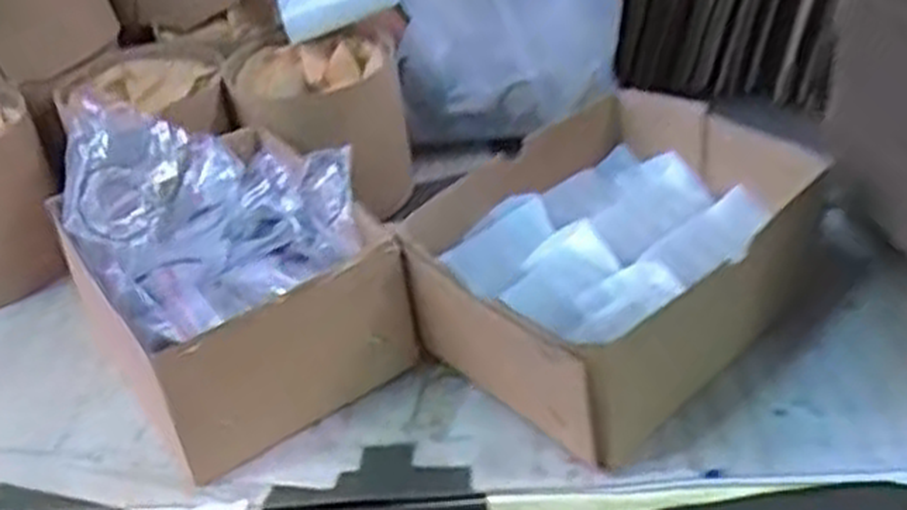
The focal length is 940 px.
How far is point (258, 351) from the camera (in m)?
0.503
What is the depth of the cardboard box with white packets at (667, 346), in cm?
54.3
